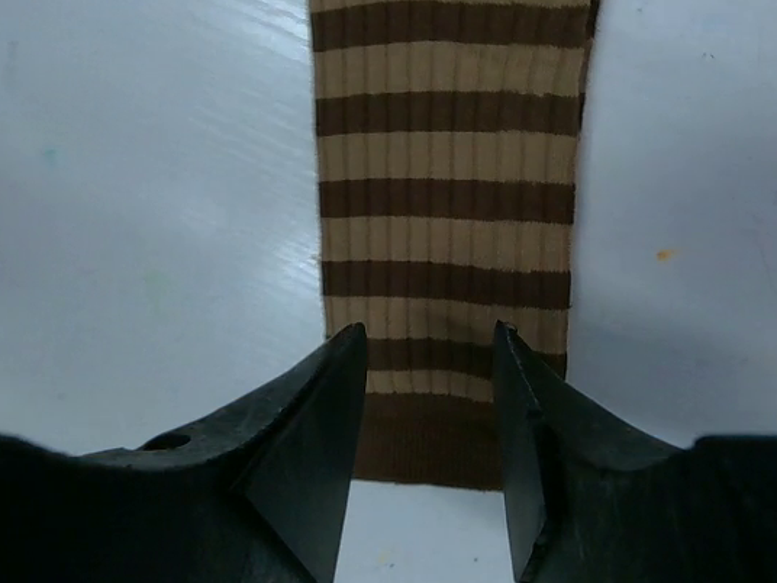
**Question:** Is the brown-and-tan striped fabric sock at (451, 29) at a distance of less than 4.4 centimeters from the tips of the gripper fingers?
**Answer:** No.

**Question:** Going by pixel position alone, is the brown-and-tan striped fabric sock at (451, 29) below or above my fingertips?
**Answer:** Above.

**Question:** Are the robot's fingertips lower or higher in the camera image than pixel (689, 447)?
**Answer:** Higher.

